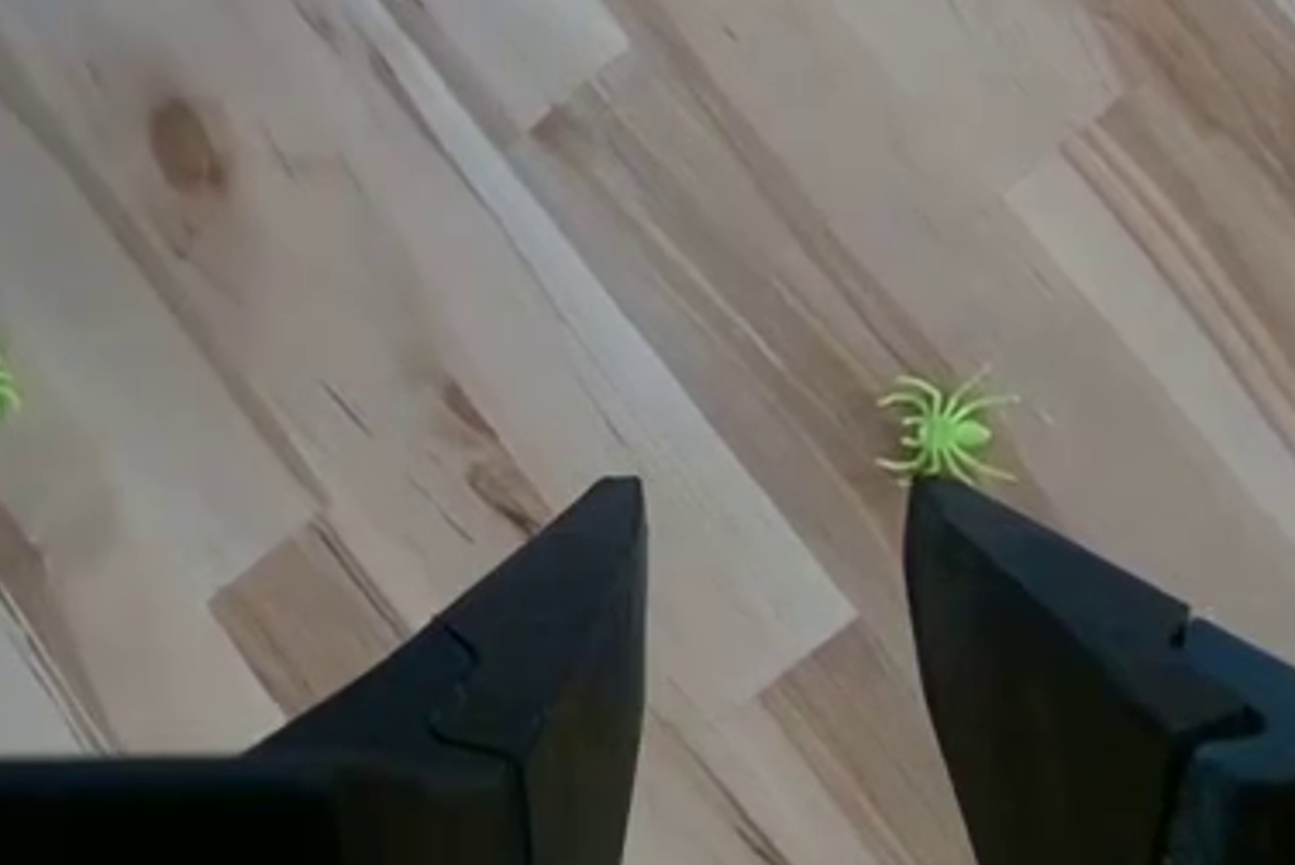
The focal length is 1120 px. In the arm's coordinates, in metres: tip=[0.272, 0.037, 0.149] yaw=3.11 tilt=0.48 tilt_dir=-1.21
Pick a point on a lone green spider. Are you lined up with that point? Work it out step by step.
Lone green spider: pixel (945, 429)
Spot straight below the gripper: (856, 465)
Gap right in the image ≈ 0.021 m
Gap up in the image ≈ 0.009 m
Image right, in the arm's axes = (cos(yaw), sin(yaw)) = (cos(3.11), sin(3.11)) = (-1.000, 0.032)
Image up, in the arm's axes = (-sin(yaw), cos(yaw)) = (-0.032, -1.000)
Move = gap right × image right + gap up × image up = 0.021 × (-1.000, 0.032) + 0.009 × (-0.032, -1.000) = (-0.021, -0.008) m
Target = tip + move = (0.272, 0.037) + (-0.021, -0.008) = (0.251, 0.029) m
Length of the move = √((-0.021)² + (-0.008)²) = 0.022 m
Lined up (within 0.02 m)? 0.022 ≥ 0.02, so no
